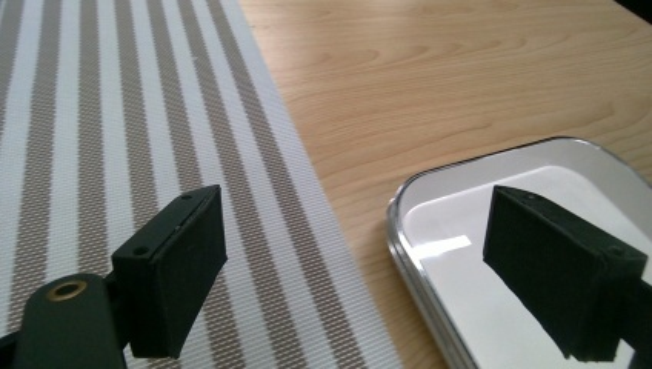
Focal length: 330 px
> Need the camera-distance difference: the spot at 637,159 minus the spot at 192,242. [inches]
6.6 inches
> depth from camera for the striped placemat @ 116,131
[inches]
7.2 inches
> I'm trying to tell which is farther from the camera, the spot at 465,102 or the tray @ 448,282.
the spot at 465,102
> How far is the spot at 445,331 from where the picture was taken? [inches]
4.9 inches
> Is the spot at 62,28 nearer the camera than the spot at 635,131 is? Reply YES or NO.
YES
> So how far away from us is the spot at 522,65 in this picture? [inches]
11.7 inches
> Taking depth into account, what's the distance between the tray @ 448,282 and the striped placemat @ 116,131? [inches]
7.5 inches
